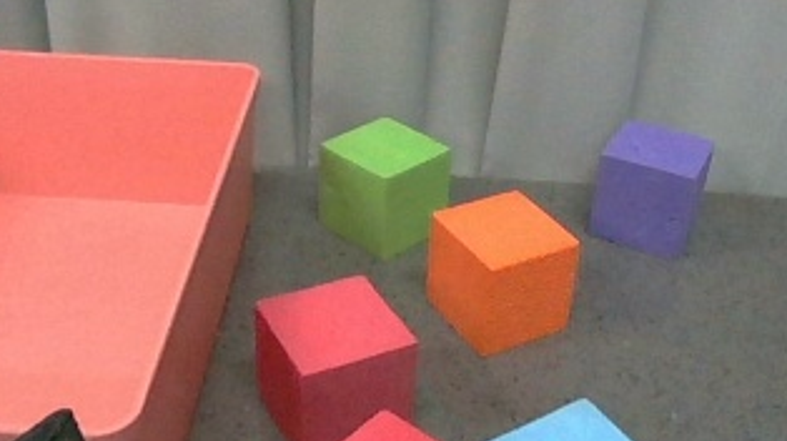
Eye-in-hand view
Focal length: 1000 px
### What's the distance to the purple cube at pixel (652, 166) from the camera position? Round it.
63 cm

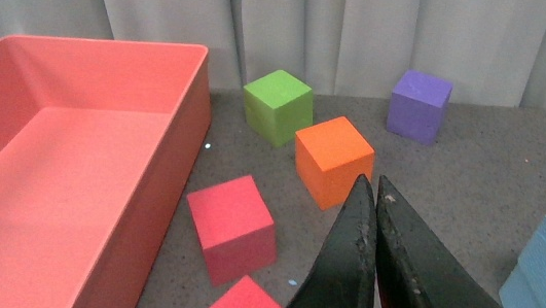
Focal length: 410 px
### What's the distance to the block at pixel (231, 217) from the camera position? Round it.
34 cm

